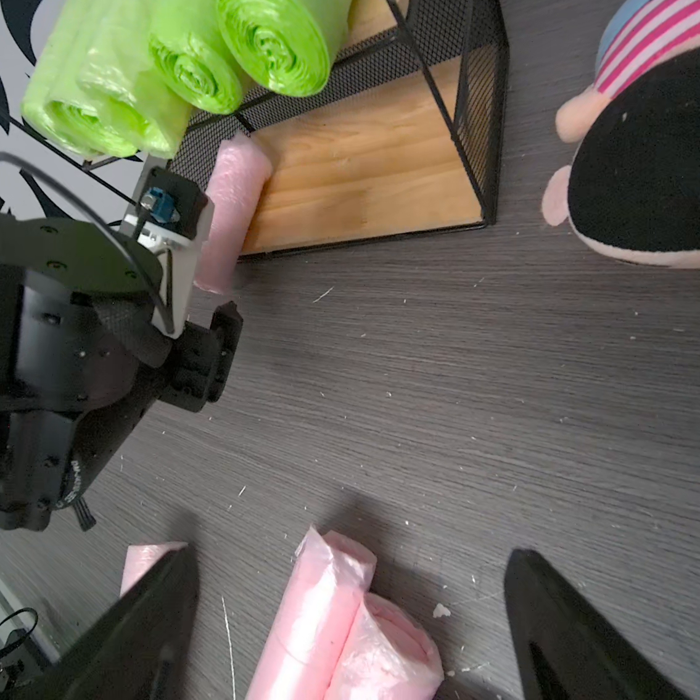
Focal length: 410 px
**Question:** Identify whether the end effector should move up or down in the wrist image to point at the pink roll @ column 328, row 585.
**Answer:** Down, in the image.

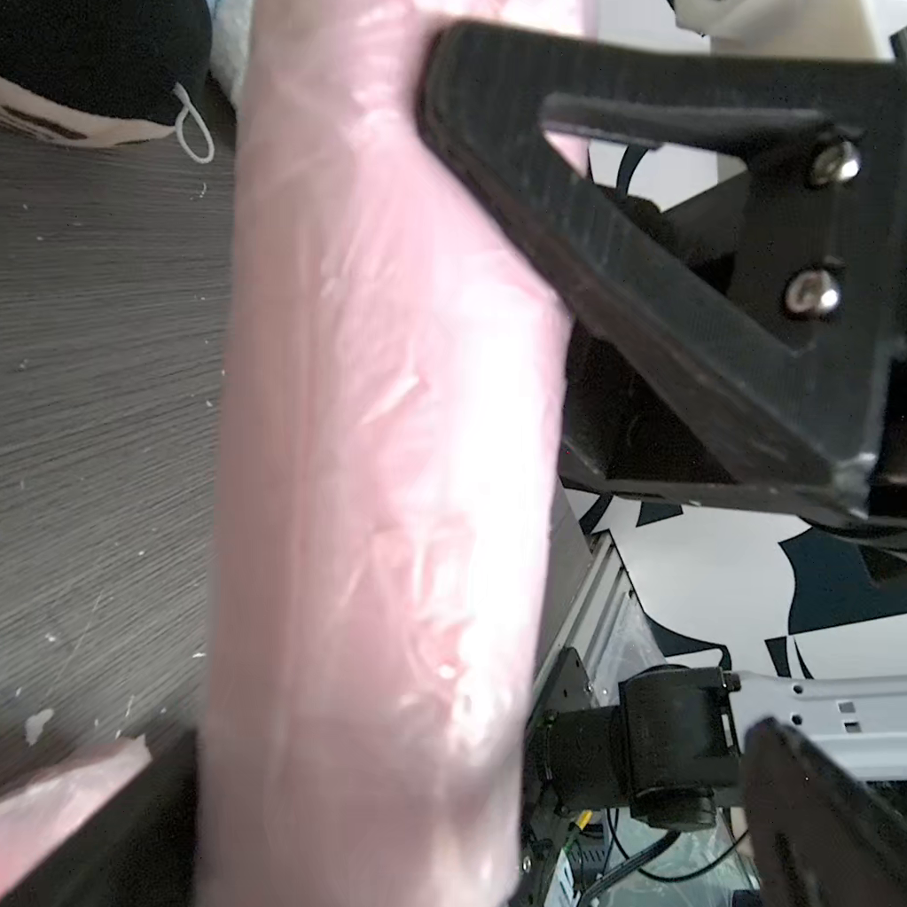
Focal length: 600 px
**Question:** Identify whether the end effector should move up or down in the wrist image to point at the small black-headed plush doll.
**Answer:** Up, in the image.

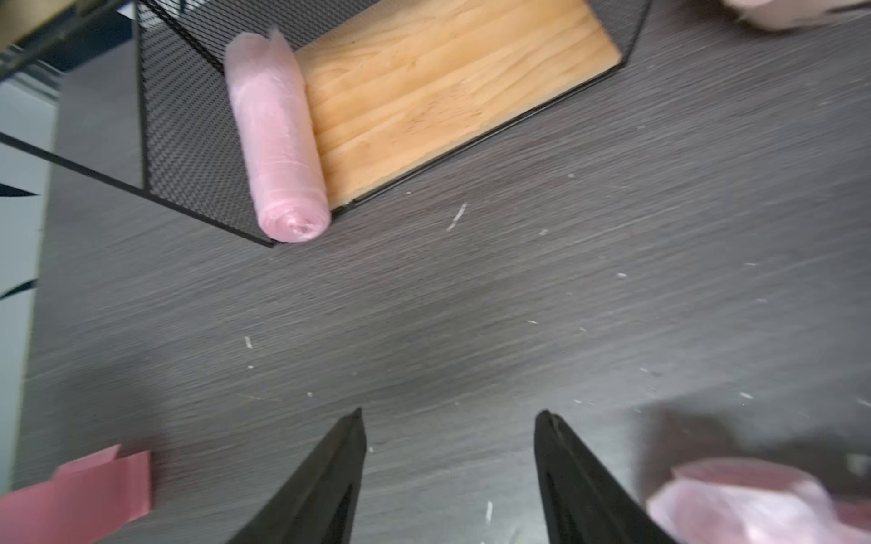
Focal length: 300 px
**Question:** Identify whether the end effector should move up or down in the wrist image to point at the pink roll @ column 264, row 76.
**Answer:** Up, in the image.

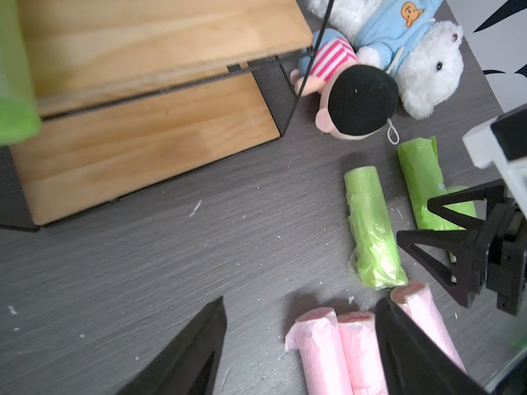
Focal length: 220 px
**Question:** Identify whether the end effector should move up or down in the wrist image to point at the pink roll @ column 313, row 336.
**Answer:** Down, in the image.

